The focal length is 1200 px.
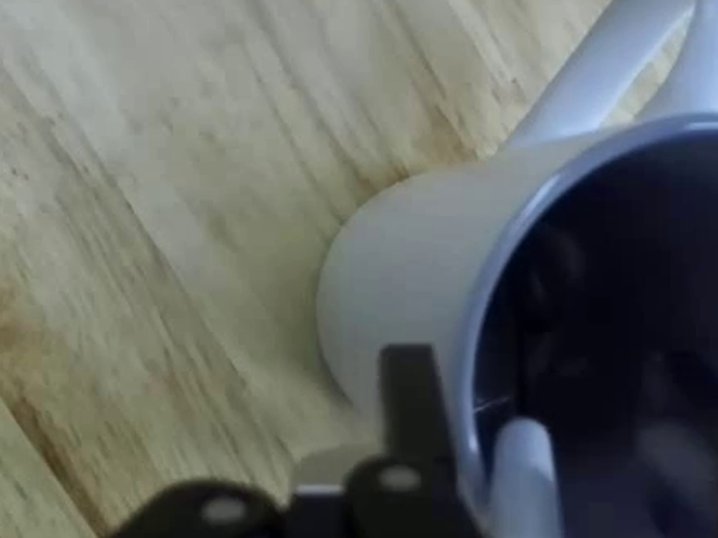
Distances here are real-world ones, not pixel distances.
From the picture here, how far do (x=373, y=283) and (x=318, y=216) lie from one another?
0.195ft

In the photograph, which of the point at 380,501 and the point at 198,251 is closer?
the point at 380,501

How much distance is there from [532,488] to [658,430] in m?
0.020

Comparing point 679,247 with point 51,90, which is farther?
point 51,90

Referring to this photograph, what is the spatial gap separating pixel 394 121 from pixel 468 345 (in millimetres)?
137

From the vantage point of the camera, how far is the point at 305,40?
29.9 cm

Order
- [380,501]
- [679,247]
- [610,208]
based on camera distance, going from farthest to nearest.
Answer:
[610,208] > [679,247] > [380,501]

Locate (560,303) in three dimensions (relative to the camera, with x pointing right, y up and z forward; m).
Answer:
(0.051, -0.009, 0.306)

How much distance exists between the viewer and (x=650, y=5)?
0.241 metres

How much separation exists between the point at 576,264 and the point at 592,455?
0.053m

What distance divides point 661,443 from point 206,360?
0.519 ft

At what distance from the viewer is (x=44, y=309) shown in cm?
28.8

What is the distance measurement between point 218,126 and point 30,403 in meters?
0.081

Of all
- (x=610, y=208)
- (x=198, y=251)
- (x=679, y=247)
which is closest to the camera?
(x=679, y=247)

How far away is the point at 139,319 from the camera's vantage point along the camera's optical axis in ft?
0.963

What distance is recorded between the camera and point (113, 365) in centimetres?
29.3

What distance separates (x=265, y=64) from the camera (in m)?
0.297

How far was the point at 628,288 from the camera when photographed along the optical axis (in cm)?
28.2

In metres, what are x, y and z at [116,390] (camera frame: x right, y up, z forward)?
(-0.060, -0.030, 0.293)

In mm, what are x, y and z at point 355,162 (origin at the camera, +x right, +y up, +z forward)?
(-1, 27, 305)

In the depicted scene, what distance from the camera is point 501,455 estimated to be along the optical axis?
18.4 centimetres

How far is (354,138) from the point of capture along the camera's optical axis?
0.997 feet
